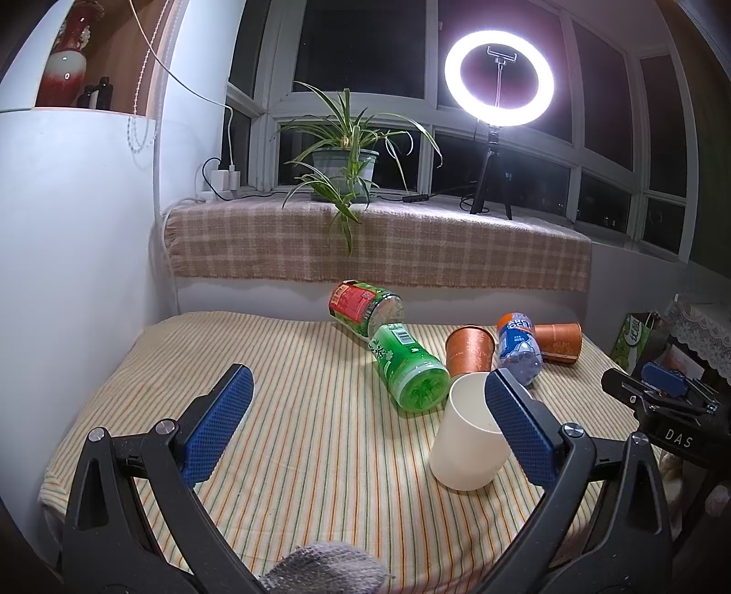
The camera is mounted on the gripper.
Quick one: depth of the cream paper cup at (468, 439)? Give it in millimeters.
Roughly 173 mm.
Quick one: depth of the striped cloth-covered worktop at (297, 366)? Give it in millimeters.
Roughly 369 mm.
Quick one: depth of the green plastic bottle at (409, 370)? Give it in millimeters.
Roughly 283 mm.
Quick one: depth of the orange patterned paper cup at (471, 350)? Give it in millimeters.
Roughly 324 mm.
Quick one: depth of pixel (338, 250)? Give it in millimeters.
Roughly 485 mm.
